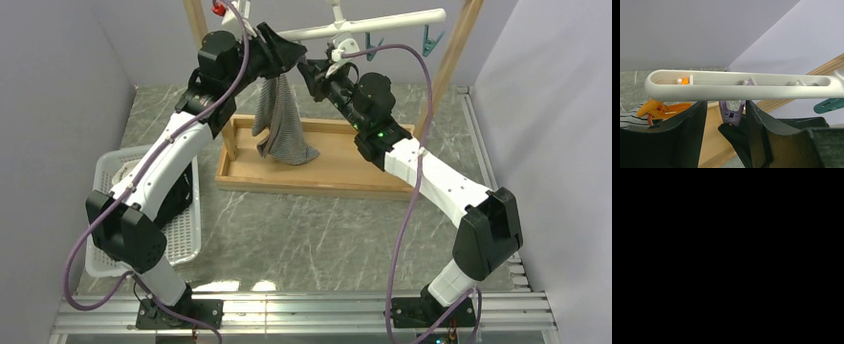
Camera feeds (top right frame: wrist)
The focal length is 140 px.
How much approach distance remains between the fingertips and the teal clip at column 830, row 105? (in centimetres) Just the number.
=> 2.5
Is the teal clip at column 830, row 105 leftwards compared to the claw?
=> No.
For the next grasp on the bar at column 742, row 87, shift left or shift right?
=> right
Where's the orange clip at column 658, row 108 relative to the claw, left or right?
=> left
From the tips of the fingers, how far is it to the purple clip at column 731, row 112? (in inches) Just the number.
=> 0.7
